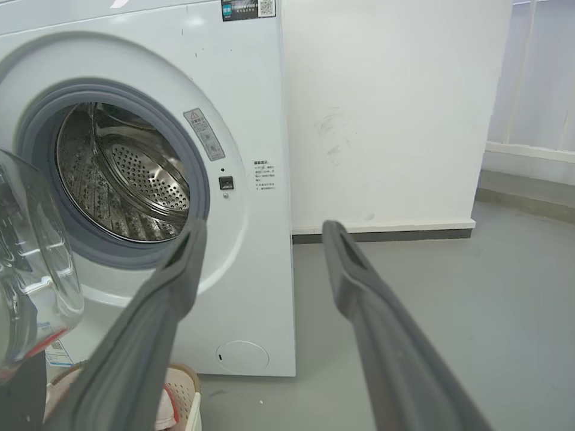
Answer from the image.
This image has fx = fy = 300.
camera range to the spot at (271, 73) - 38.1 centimetres
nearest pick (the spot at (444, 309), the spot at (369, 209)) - the spot at (444, 309)
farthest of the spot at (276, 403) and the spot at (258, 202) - the spot at (276, 403)
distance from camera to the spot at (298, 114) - 98.1 centimetres
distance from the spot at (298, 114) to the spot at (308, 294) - 58.3 centimetres
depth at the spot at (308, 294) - 93.5 centimetres
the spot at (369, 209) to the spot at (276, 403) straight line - 73.3 centimetres
